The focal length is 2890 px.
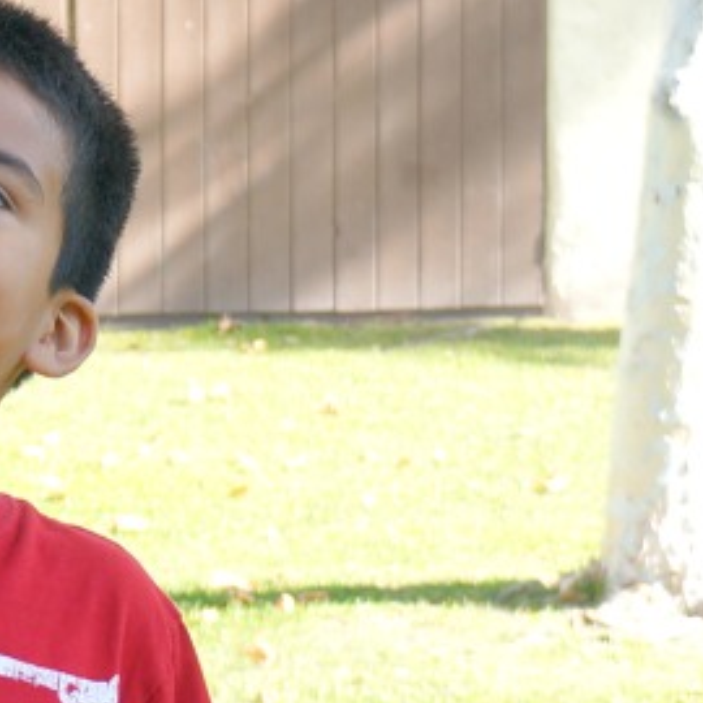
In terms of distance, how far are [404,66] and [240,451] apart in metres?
4.13

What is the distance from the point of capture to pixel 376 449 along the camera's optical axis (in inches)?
377

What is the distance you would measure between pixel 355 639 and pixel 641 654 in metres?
0.67

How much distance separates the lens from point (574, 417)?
10.2m

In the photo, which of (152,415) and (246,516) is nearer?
(246,516)

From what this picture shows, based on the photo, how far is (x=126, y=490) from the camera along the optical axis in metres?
8.73

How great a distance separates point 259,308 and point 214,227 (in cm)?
42

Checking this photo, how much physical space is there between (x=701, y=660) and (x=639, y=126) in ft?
21.8

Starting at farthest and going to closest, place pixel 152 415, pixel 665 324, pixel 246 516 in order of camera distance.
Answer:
1. pixel 152 415
2. pixel 246 516
3. pixel 665 324

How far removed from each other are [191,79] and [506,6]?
4.92ft

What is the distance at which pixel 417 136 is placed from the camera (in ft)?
43.3

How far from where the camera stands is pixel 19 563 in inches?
84.4

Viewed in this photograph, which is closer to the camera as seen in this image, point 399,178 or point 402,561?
point 402,561

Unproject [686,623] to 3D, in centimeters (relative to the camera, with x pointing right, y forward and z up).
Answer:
(80, 701, -65)

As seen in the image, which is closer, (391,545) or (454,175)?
(391,545)

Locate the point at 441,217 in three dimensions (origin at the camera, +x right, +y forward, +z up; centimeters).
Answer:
(41, 1325, 61)

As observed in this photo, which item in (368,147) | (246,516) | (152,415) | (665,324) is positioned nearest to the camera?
(665,324)

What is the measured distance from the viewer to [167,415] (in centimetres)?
1014

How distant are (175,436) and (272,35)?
3.71 meters

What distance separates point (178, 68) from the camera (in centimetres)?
1288

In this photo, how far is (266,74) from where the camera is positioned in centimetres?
1300

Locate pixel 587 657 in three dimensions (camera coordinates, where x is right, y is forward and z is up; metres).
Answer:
(0.54, 6.75, -0.71)

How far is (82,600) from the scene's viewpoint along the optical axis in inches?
84.7
